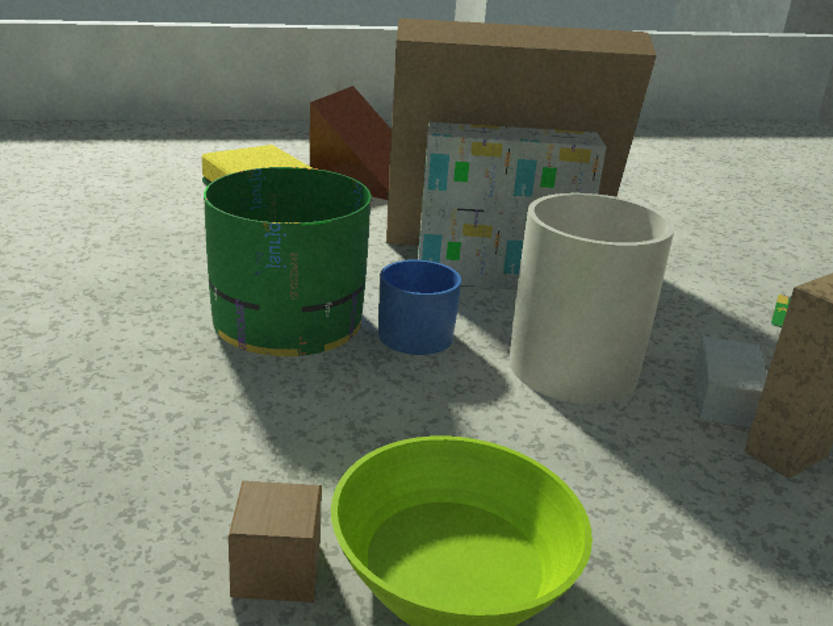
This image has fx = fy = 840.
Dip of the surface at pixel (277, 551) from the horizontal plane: 90 deg
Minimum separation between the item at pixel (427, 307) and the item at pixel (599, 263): 34mm
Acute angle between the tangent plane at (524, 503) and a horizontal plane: 60 deg
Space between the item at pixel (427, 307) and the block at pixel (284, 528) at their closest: 168mm
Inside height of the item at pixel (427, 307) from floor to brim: 38mm
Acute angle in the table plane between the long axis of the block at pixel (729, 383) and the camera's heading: 11 deg
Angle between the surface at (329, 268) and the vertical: 1 deg
